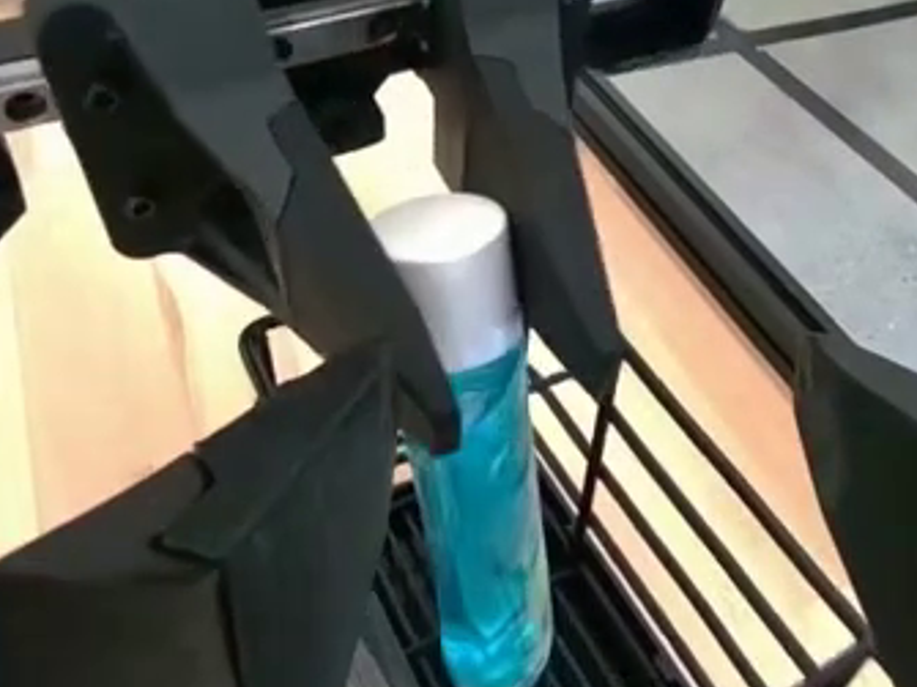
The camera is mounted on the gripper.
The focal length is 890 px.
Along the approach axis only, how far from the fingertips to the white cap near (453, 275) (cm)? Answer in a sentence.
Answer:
Looking down the gripper's axis, the fingertips are behind the white cap near (453, 275) by 2.0 cm.
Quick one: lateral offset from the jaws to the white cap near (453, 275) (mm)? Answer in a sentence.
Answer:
The arm's lateral step to align the jaws with the white cap near (453, 275) is 21 mm left.
